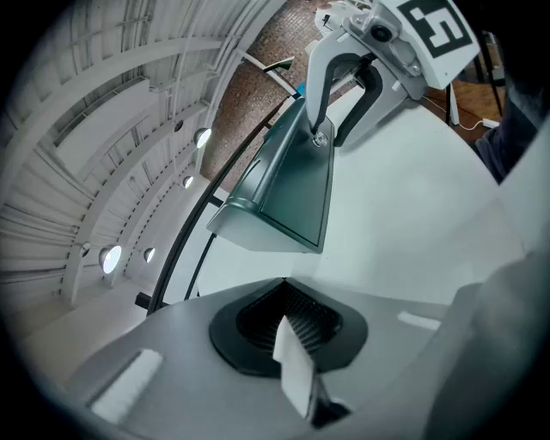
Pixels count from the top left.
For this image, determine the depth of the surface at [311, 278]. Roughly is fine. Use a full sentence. Seen from the camera, the surface at [311, 278] lies at a depth of 4 in.
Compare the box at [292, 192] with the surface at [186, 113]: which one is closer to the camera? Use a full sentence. In this photo, of the box at [292, 192] and the surface at [186, 113], the one closer to the camera is the box at [292, 192].
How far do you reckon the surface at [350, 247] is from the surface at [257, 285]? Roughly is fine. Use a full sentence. A string stretched from the surface at [350, 247] to the surface at [257, 285] would measure 3 in.
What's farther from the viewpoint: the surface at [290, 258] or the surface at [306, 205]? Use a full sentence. Between the surface at [290, 258] and the surface at [306, 205], the greater distance from the camera belongs to the surface at [290, 258].
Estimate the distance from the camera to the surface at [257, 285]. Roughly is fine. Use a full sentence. From the lens, the surface at [257, 285] is about 4 in away.
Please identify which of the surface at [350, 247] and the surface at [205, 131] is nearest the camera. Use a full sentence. Of the two, the surface at [350, 247] and the surface at [205, 131], the one nearest the camera is the surface at [350, 247].
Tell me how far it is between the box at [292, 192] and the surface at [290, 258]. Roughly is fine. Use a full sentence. The actual distance between the box at [292, 192] and the surface at [290, 258] is close to 3 in.
